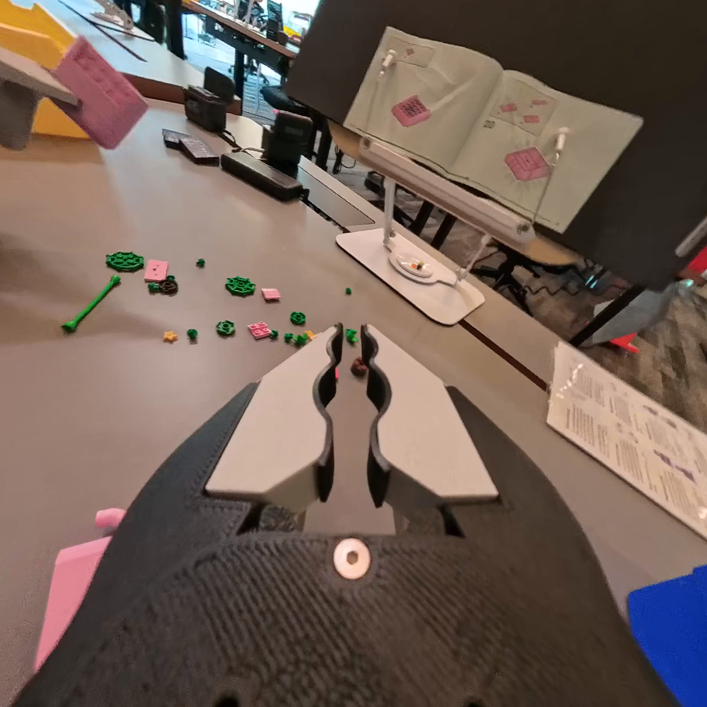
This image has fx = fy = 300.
1. Quick one: the surface at x=596, y=383 or the surface at x=571, y=109, which is farther out from the camera? Tell me briefly.
The surface at x=596, y=383 lies farther out.
2. Depth of the surface at x=408, y=267 from the viewer? Tell me briefly.
It's about 450 mm away.
3. Which is the more faraway one, the surface at x=360, y=431 or the surface at x=547, y=123? Tell me briefly.
The surface at x=547, y=123 is the more distant one.
4. distance from camera to the surface at x=552, y=114? Tell me briefly.
Close to 283 mm.
